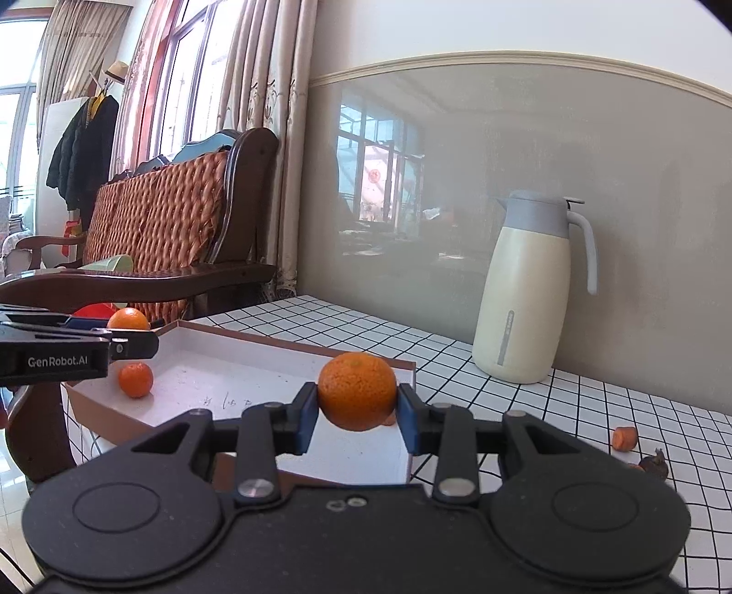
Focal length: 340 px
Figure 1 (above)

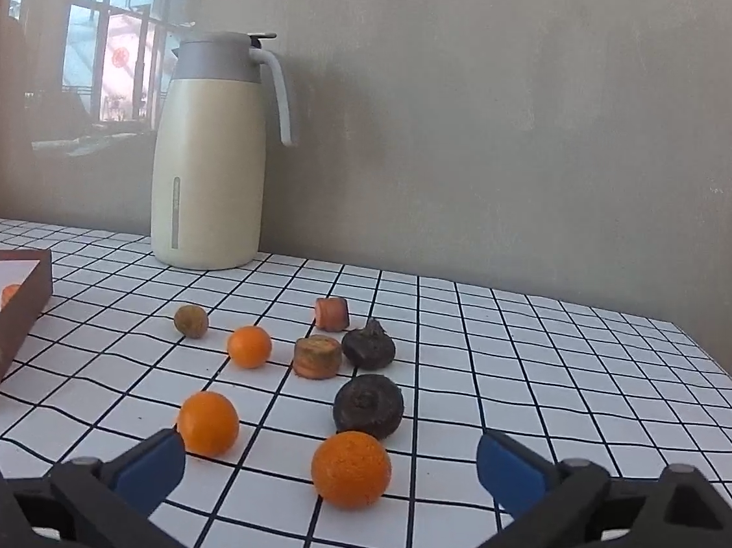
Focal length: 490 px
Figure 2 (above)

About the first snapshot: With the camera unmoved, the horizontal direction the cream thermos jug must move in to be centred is left.
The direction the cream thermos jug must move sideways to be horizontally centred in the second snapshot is right.
